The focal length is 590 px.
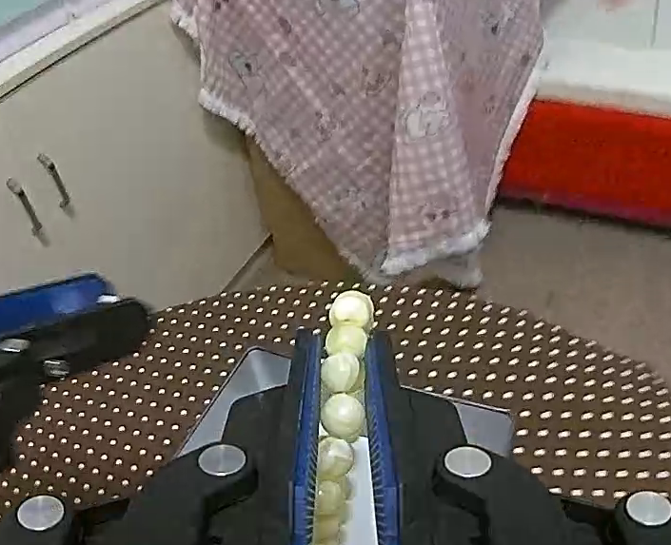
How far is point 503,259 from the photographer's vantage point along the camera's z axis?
1.41 meters

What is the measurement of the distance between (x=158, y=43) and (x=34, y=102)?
284 millimetres

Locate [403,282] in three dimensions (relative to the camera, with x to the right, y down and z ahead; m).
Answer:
(0.143, 0.021, 1.252)

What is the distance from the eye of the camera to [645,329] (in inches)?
46.47

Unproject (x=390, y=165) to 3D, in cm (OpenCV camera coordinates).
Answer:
(9.3, -18.0, 97.6)

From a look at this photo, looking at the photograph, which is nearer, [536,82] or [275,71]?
[275,71]

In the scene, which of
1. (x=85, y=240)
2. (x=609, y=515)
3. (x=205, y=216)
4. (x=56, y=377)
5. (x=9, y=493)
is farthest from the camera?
(x=205, y=216)

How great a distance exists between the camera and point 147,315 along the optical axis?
0.585 ft

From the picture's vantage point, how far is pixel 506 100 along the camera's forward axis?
48.45 inches

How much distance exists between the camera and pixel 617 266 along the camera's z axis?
1324 millimetres

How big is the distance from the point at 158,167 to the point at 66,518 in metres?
1.08

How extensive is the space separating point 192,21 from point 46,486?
0.91 metres

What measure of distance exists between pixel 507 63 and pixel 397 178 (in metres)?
0.46

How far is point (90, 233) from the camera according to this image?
0.97m

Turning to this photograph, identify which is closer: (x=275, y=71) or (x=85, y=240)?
(x=85, y=240)

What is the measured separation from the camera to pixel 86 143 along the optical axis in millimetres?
906

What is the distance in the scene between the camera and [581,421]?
31.5cm

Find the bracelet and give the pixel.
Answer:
(345, 412)
